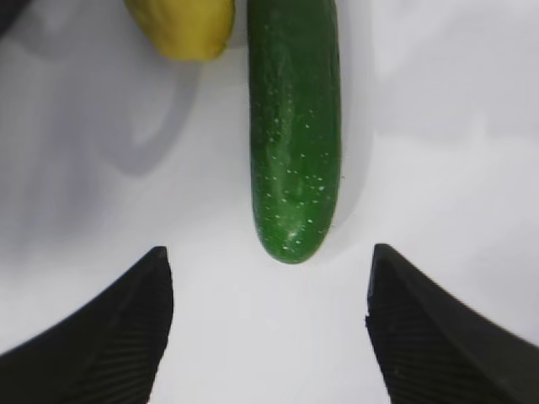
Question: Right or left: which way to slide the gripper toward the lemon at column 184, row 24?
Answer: left

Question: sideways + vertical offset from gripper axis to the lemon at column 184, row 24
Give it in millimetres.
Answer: left 35 millimetres, up 62 millimetres

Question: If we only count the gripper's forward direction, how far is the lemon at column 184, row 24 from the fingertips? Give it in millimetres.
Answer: roughly 101 millimetres

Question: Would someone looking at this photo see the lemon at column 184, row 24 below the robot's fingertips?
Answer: no

